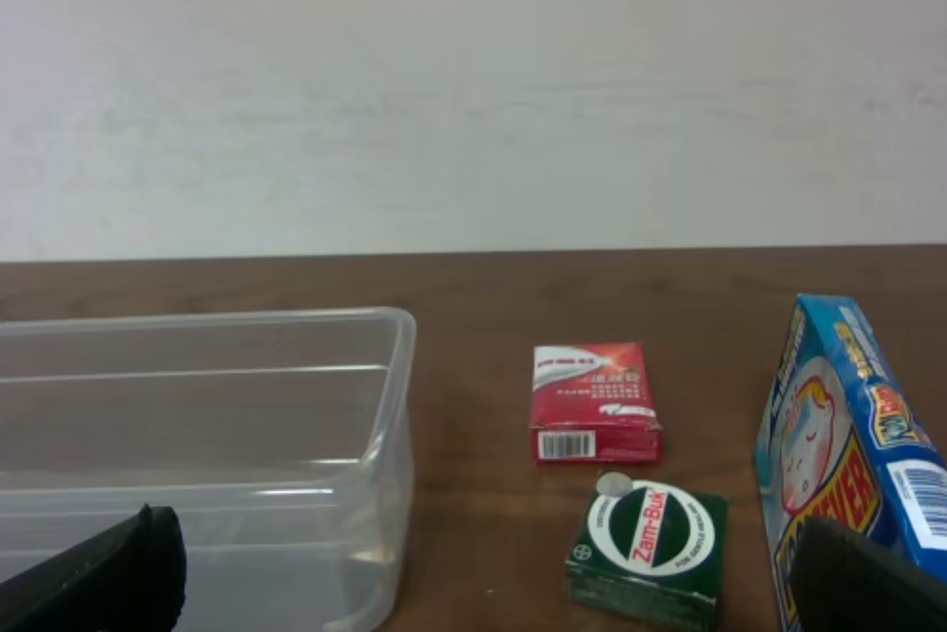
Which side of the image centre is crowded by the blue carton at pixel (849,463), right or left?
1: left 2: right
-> 2
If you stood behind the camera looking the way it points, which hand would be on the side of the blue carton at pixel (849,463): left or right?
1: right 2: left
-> 1
